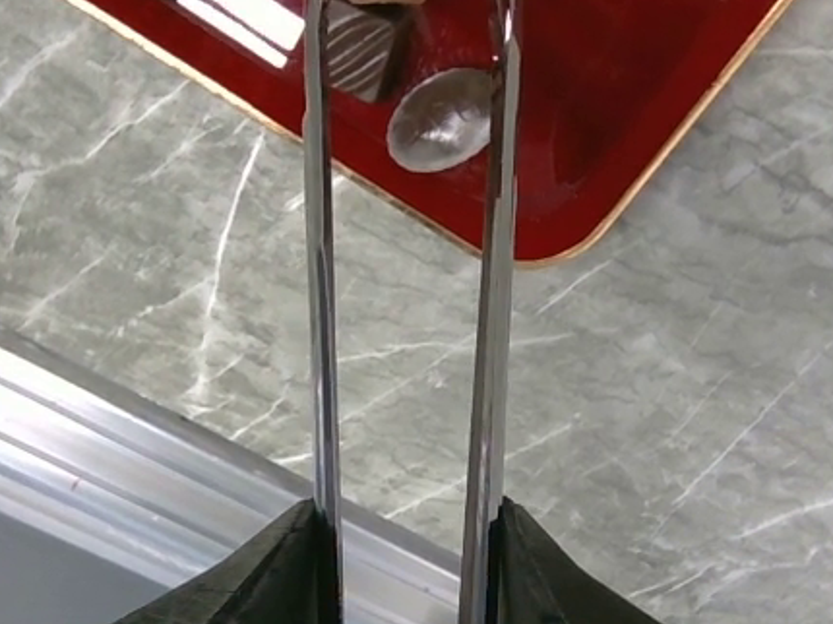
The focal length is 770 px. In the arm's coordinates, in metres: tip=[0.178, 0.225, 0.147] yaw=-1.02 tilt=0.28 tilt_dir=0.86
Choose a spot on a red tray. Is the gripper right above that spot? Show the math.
Red tray: at (634, 45)
Where the gripper would land: (459, 251)
Offset right in the picture ≈ 0.051 m
Offset up in the picture ≈ 0.065 m
Picture right, in the arm's axes = (cos(yaw), sin(yaw)) = (cos(-1.02), sin(-1.02)) = (0.523, -0.852)
Picture up, in the arm's axes = (-sin(yaw), cos(yaw)) = (0.852, 0.523)
Move = offset right * picture right + offset up * picture up = 0.051 * (0.523, -0.852) + 0.065 * (0.852, 0.523) = (0.082, -0.009) m
Goal = tip + move = (0.178, 0.225) + (0.082, -0.009) = (0.260, 0.216) m
Distance to move = sqrt(0.082^2 + (-0.009)^2) = 0.082 m
Lined up (within 0.02 m)? 0.082 >= 0.02, so no
